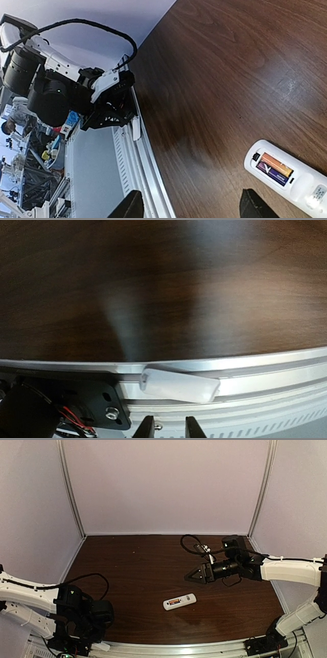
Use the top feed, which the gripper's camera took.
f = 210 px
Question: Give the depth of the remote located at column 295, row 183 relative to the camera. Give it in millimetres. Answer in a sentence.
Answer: In camera coordinates, the remote located at column 295, row 183 has a depth of 190 mm.

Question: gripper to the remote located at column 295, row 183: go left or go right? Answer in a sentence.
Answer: In this image, the remote located at column 295, row 183 sits on the gripper's right.

